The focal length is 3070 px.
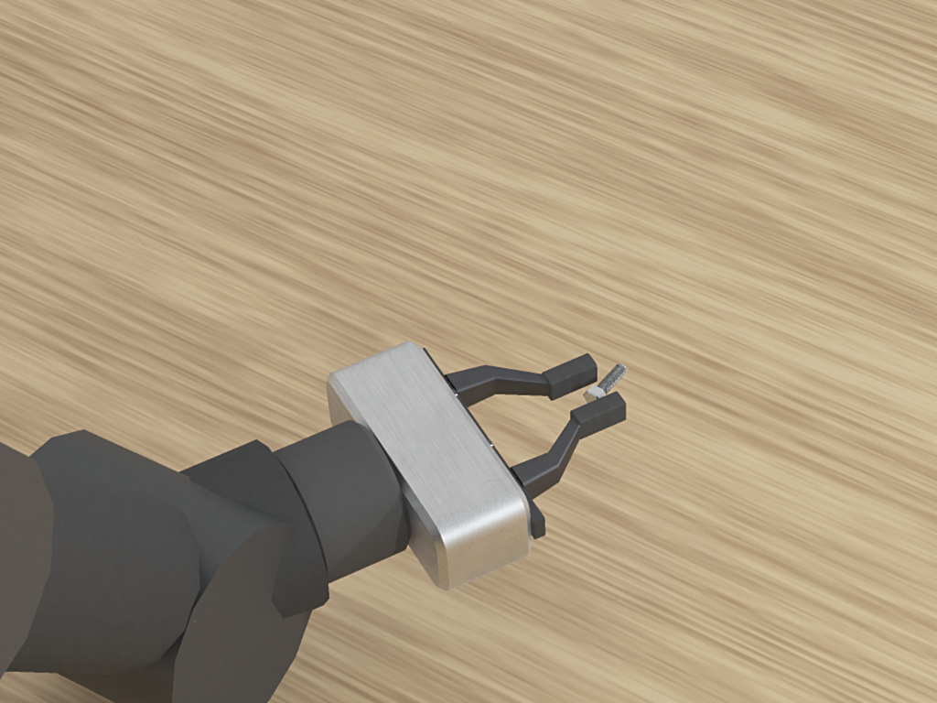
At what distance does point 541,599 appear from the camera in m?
1.424

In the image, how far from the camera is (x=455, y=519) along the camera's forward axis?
1317 millimetres

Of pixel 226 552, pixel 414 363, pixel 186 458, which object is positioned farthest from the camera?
pixel 186 458

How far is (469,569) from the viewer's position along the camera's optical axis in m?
1.333

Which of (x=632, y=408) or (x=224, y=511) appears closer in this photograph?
(x=224, y=511)

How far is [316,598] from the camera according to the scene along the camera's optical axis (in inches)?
52.30

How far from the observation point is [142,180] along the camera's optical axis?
169.0 cm

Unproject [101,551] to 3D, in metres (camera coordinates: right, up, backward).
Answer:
(-0.134, -0.073, -1.116)

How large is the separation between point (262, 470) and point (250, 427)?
20.7 centimetres

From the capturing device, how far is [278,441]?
151.4 centimetres

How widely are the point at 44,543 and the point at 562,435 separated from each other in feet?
1.516

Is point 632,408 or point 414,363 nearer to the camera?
point 414,363

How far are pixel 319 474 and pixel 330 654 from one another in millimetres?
110

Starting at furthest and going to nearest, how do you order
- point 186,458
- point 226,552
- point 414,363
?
point 186,458 > point 414,363 > point 226,552

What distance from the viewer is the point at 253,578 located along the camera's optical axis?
1292mm

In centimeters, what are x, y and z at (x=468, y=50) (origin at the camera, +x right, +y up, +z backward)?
(0.0, 17.5, -179.1)

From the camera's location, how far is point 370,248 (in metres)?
1.639

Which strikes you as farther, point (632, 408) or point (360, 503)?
point (632, 408)

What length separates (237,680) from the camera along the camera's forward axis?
131.2 centimetres

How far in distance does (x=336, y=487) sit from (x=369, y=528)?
0.077ft

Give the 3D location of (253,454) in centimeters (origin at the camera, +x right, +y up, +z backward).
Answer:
(-9.3, -4.4, -132.7)

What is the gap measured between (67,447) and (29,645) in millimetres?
257

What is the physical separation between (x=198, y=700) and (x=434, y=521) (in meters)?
0.126
